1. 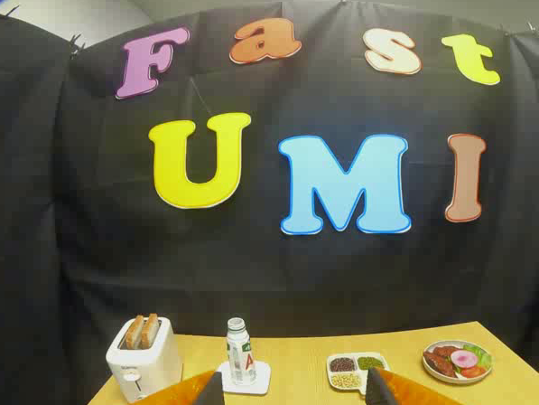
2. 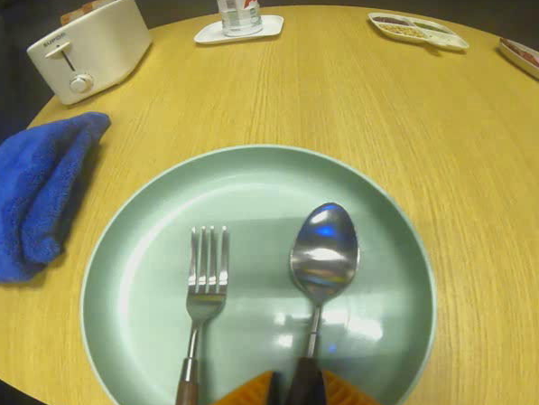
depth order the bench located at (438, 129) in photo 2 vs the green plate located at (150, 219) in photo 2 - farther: The bench.
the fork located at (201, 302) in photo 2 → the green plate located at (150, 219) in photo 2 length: 0.071 metres.
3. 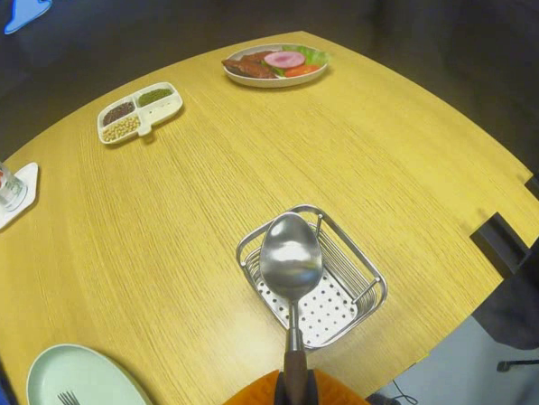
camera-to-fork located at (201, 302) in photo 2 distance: 0.150 metres.
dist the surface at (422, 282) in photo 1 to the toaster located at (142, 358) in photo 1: 0.779 metres.
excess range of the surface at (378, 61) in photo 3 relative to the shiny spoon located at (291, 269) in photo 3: 0.473 metres.
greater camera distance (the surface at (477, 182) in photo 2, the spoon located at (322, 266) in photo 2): The surface at (477, 182) in photo 2.
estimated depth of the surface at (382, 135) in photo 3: 0.425 metres.
